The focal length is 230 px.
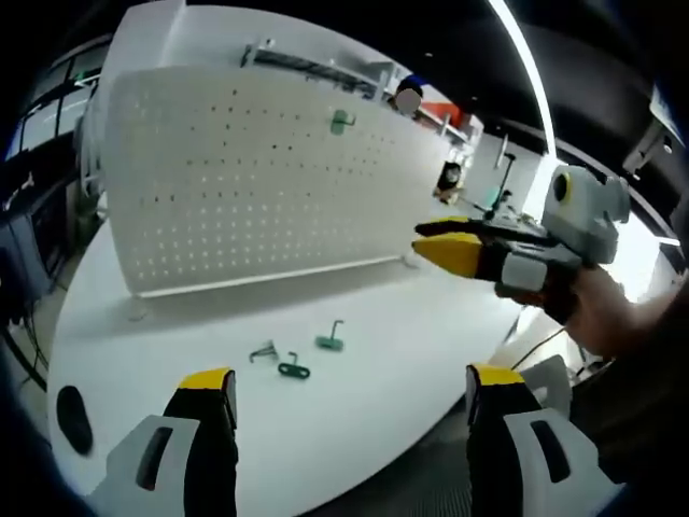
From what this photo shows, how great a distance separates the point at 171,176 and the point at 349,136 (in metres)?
0.296

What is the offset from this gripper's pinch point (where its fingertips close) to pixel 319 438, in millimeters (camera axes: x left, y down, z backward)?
(32, 159, -89)

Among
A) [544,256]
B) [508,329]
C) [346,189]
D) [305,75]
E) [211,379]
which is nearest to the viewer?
[211,379]

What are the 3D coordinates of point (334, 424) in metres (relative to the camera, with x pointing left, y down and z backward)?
(0.017, 0.202, -0.235)

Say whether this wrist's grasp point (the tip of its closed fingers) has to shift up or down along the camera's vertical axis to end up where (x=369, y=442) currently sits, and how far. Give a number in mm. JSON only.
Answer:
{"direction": "down", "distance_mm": 173}

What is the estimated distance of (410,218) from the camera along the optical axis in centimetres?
59.3

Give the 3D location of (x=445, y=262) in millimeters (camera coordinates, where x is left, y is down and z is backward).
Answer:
(-65, -1, -144)

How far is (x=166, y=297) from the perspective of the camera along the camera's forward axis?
31.1 centimetres

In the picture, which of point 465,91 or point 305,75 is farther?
point 465,91

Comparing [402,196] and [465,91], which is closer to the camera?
[402,196]

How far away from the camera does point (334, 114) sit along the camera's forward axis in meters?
0.318

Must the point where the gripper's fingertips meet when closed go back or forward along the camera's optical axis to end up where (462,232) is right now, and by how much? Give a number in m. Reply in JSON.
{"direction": "forward", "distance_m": 0.048}

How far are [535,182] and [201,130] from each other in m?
5.674

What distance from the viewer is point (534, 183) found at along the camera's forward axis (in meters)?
3.564

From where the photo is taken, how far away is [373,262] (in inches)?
23.96

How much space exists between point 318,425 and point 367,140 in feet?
1.513

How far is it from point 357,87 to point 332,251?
9.840 feet

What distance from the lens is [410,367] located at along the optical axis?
34.1cm

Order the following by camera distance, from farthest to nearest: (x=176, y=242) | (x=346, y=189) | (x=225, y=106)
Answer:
(x=346, y=189) > (x=176, y=242) > (x=225, y=106)

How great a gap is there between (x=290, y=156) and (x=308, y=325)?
0.909ft

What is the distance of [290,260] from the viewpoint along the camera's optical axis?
44.7cm

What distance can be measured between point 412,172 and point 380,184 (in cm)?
10.3

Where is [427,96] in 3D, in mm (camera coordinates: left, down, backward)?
(-1405, -2935, -3063)

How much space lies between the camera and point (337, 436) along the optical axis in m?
0.221

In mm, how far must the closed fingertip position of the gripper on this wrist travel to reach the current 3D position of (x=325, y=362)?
218

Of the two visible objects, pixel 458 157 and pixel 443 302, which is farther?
pixel 458 157

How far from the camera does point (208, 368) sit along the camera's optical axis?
245mm
